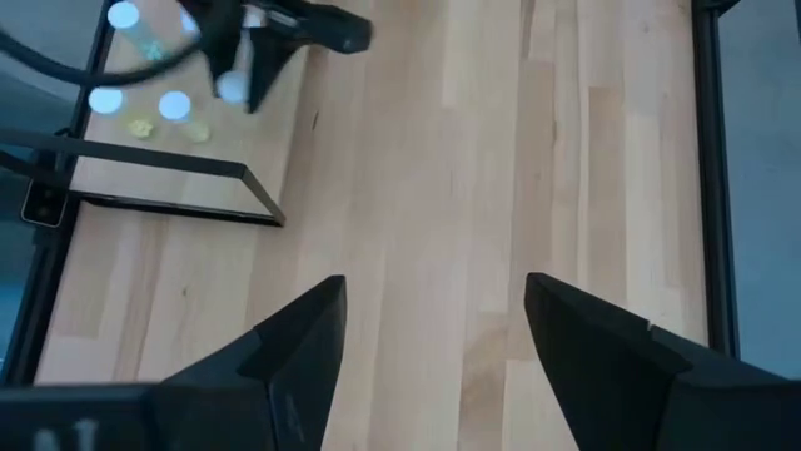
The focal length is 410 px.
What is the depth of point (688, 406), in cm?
5.6
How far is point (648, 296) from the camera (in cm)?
47.4
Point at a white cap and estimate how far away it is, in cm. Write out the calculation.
Location: (173, 104)
Endpoints: (159, 105), (190, 105)
Size in the image = 190 − 159 = 31 px
Actual size ≈ 2.7 cm
Distance = focal length × actual size / size in the image = 410 × 2.7 / 31 = 35.7 cm
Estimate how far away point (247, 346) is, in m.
0.07
